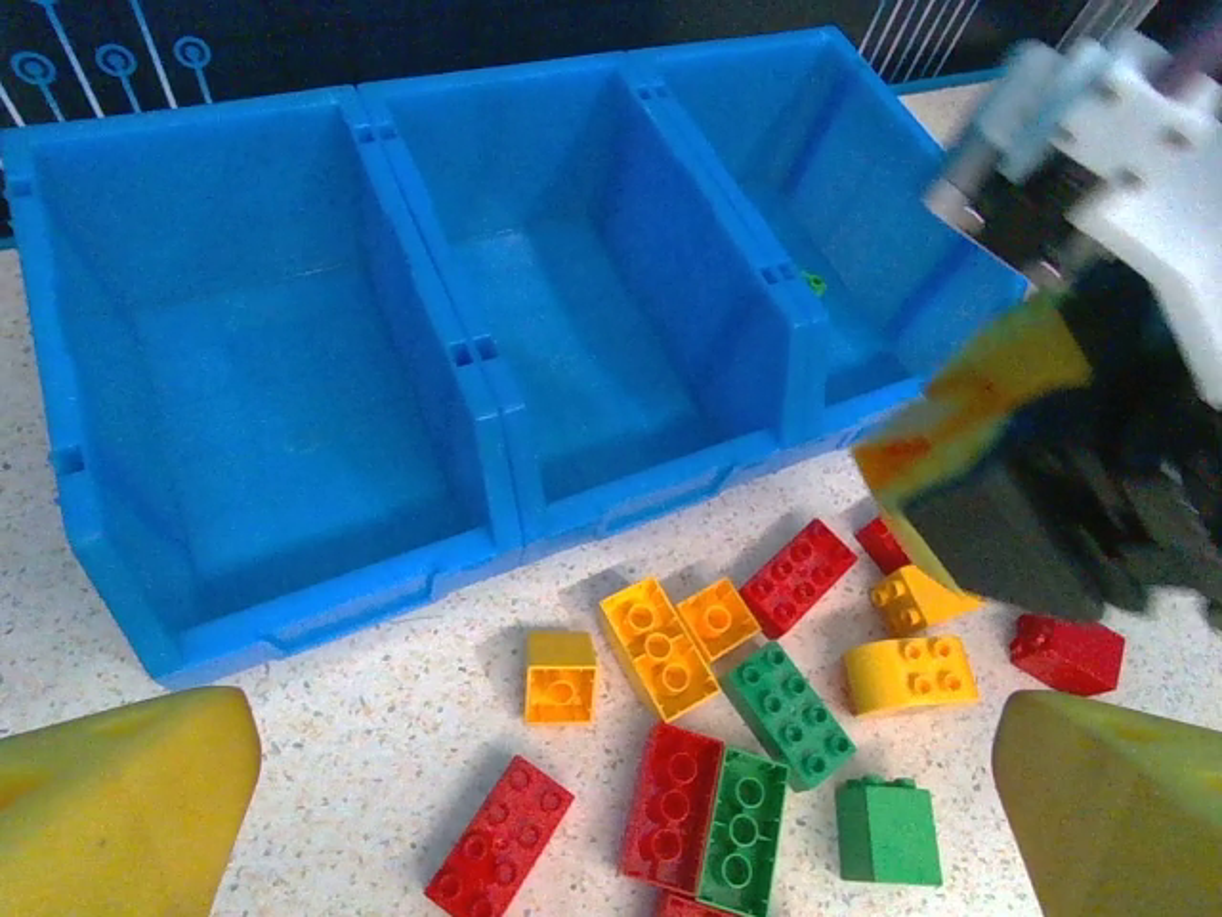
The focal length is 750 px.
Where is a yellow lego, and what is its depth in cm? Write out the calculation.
Position in the image: (659, 658)
Edges: (621, 592), (690, 708)
Apparent size = √((690 - 621)² + (708 - 592)²) = 135 px
Real size ≈ 6.4 cm
Depth = focal length × real size / apparent size = 750 × 6.4 / 135 = 35.6 cm
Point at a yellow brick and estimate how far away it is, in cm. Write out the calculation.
Position in the image: (718, 619)
Edges: (701, 590), (734, 646)
Apparent size = √((734 - 701)² + (646 - 590)²) = 65 px
Real size ≈ 3.2 cm
Depth = focal length × real size / apparent size = 750 × 3.2 / 65 = 36.9 cm
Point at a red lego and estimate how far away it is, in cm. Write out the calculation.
Position in the image: (510, 830)
Edges: (470, 826), (530, 866)
Apparent size = √((530 - 470)² + (866 - 826)²) = 72 px
Real size ≈ 3.0 cm
Depth = focal length × real size / apparent size = 750 × 3.0 / 72 = 31.2 cm
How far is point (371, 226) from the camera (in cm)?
38.4
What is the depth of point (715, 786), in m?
0.326
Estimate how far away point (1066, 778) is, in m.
0.079
